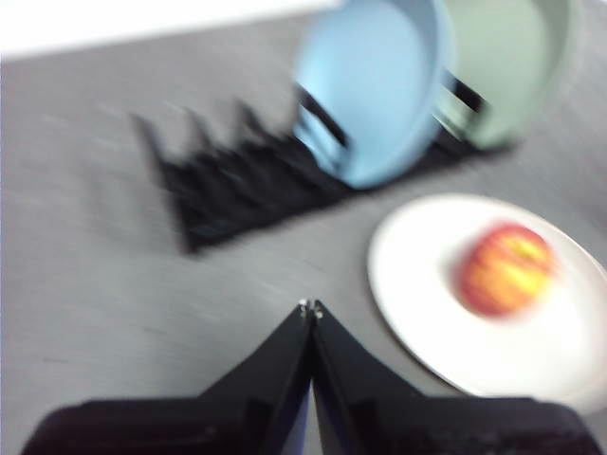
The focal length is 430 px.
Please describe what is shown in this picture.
A black rack holding a blue plate and a green plate stands on a grey surface, beside a white plate with a red and yellow apple on it, with a dark gripper visible at the bottom edge.

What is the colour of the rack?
Black

which of the apple @ [505, 270] and the rack @ [238, 185] does the camera see from farther away
rack

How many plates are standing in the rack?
Two

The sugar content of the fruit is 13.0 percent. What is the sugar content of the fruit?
13.0 percent

